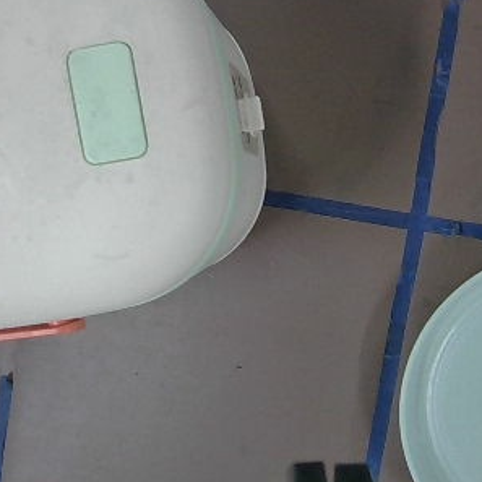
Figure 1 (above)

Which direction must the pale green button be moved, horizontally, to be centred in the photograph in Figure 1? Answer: right
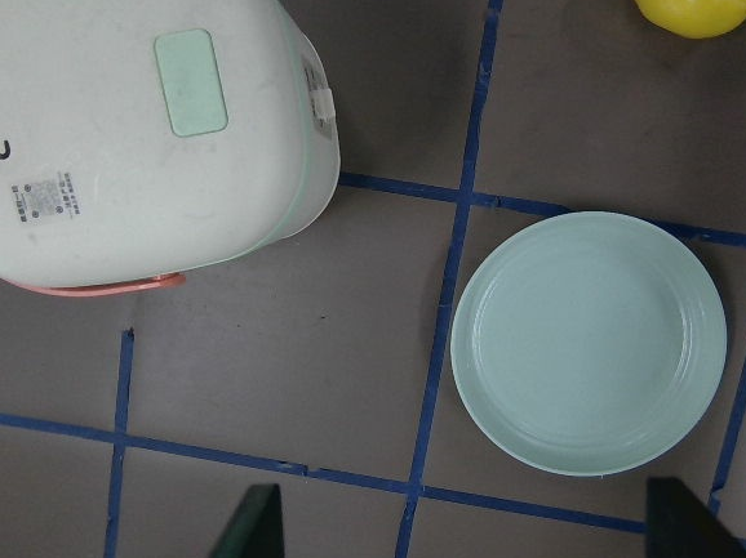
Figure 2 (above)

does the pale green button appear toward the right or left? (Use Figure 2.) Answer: left
